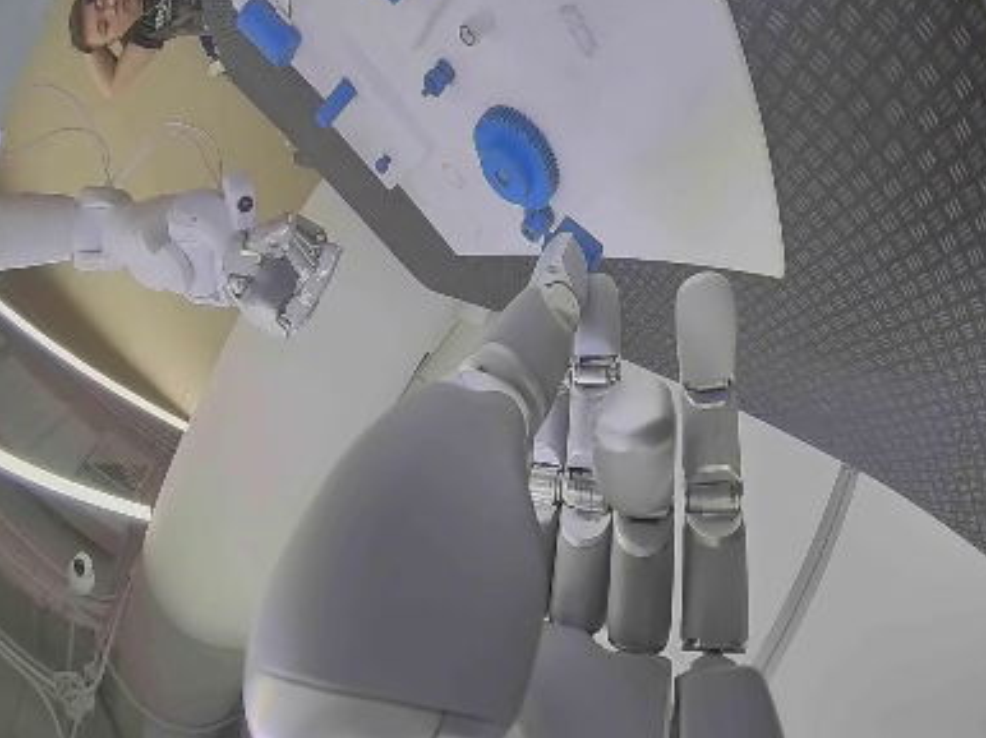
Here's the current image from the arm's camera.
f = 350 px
the blue round gear at (x=519, y=164) overall length: 5.7 cm
